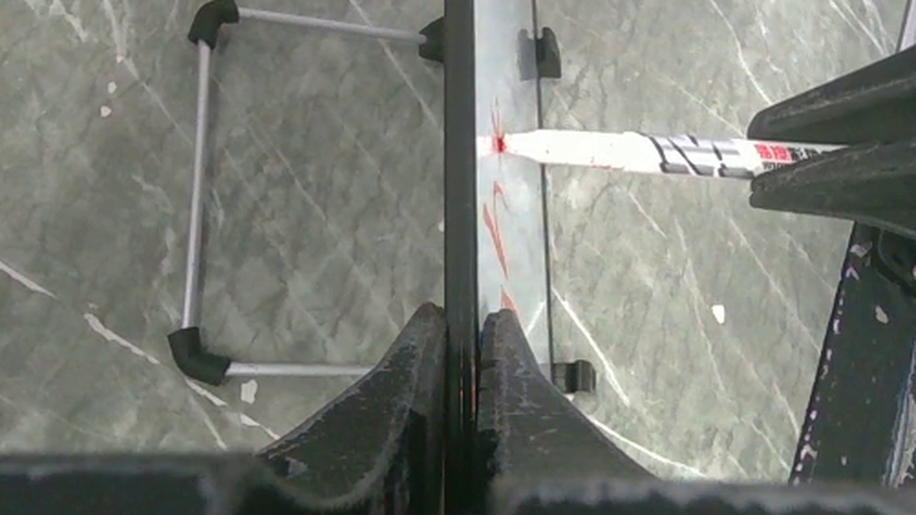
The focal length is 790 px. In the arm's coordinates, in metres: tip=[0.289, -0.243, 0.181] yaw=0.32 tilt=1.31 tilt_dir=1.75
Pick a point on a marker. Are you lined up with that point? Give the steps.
Marker: at (622, 152)
Spot straight below the gripper: (275, 435)
Error right in the image: about 0.041 m
Error up in the image: about 0.048 m
Image right, in the arm's axes = (cos(yaw), sin(yaw)) = (cos(0.32), sin(0.32)) = (0.949, 0.315)
Image up, in the arm's axes = (-sin(yaw), cos(yaw)) = (-0.315, 0.949)
Move = error right * image right + error up * image up = 0.041 * (0.949, 0.315) + 0.048 * (-0.315, 0.949) = (0.024, 0.058) m
New position = tip + move = (0.289, -0.243) + (0.024, 0.058) = (0.313, -0.185) m
Distance to move = sqrt(0.024^2 + 0.058^2) = 0.063 m
Lined up (within 0.02 m)? 0.063 >= 0.02, so no
